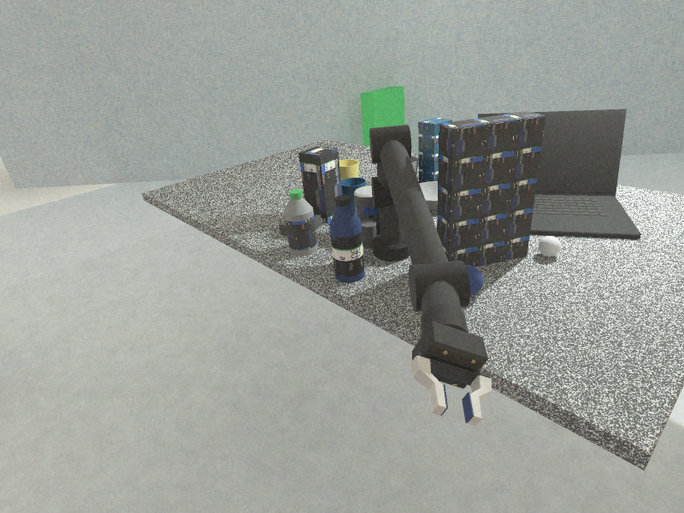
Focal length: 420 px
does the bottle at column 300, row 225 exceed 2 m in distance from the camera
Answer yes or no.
no
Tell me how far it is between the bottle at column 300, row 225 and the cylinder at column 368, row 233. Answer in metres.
about 0.16 m
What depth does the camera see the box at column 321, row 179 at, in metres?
about 1.08 m
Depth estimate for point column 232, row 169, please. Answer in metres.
about 1.71 m
